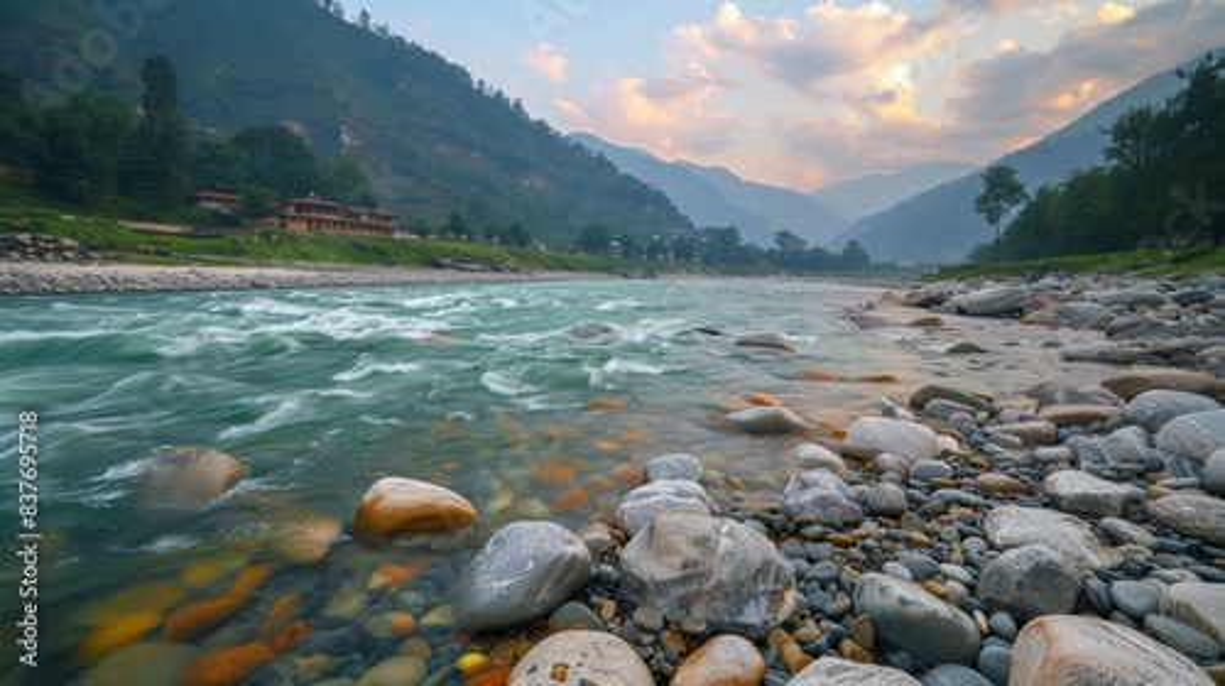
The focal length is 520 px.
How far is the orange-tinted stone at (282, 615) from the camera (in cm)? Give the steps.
Edge pixels: (296, 593), (265, 638)
True span ~ 38.9 cm
Apparent span = sqrt((296 - 265)**2 + (638 - 593)**2) = 55 px
Depth = focal length * true span / apparent span = 520 * 38.9 / 55 = 367.8 cm
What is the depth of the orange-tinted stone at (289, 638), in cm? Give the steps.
Edge pixels: (272, 648), (308, 624)
True span ~ 29.0 cm
Apparent span = sqrt((308 - 272)**2 + (648 - 624)**2) = 43 px
Depth = focal length * true span / apparent span = 520 * 29.0 / 43 = 350.7 cm
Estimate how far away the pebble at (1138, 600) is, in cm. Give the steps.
Edge pixels: (1110, 596), (1160, 596)
True span ~ 29.6 cm
Apparent span = 1160 - 1110 = 50 px
Depth = focal length * true span / apparent span = 520 * 29.6 / 50 = 307.8 cm
